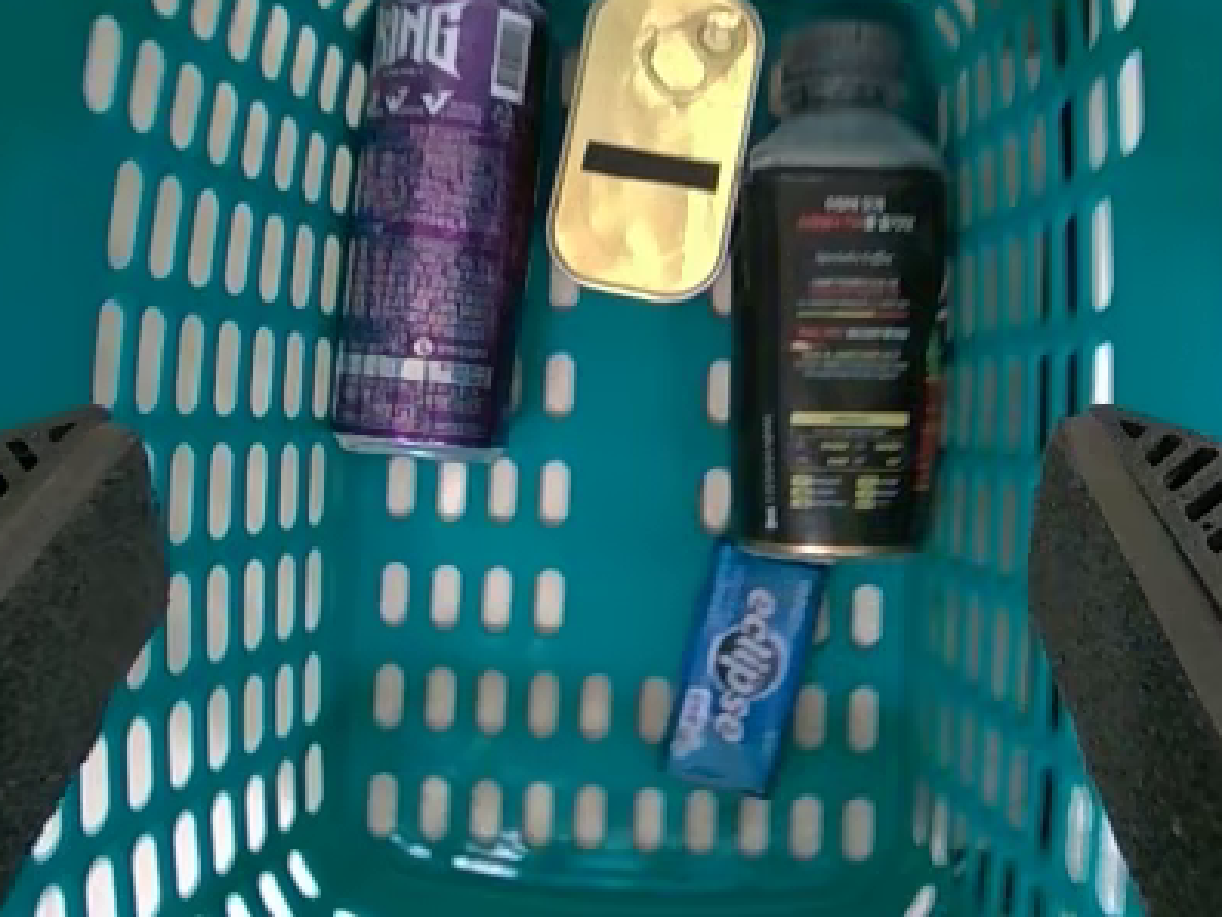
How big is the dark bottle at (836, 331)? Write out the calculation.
Actual size ≈ 16.7 cm
Opposite edges: (824, 560), (853, 21)
Size in pixels = √((853 − 824)² + (560 − 21)²) = 540 px
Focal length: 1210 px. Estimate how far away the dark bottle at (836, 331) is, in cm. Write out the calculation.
Depth = focal length × actual size ÷ size in pixels = 1210 × 16.7 ÷ 540 = 37.4 cm
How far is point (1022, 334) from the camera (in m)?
0.32
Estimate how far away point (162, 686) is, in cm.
30.8
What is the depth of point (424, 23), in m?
0.37
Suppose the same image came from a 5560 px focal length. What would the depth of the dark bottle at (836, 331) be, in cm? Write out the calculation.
Depth = focal length × actual size ÷ size in pixels = 5560 × 16.7 ÷ 540 = 171.9 cm
